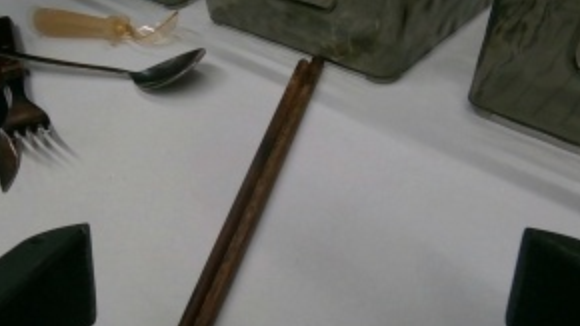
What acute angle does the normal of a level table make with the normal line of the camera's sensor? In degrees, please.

47°

